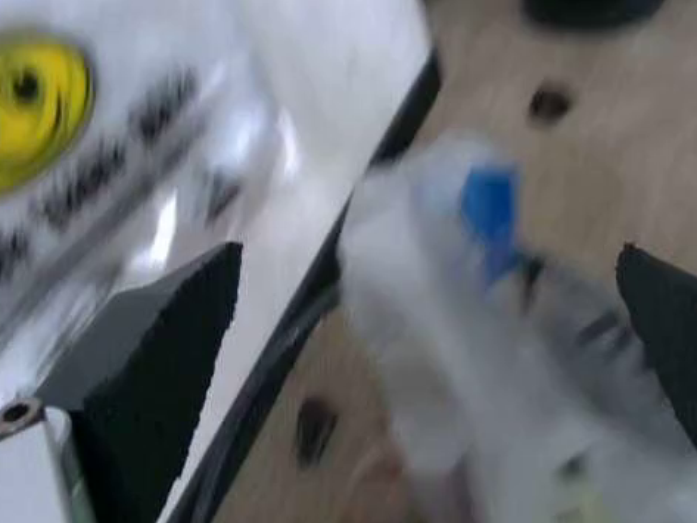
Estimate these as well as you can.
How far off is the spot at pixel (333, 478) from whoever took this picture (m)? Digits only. 0.524
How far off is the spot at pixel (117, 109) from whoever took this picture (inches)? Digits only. 14.5
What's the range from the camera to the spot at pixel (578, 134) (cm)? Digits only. 60.2
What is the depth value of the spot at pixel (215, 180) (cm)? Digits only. 42.7
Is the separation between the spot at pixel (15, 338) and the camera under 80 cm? yes
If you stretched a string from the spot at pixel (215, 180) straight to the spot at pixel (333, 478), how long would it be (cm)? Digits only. 26.9
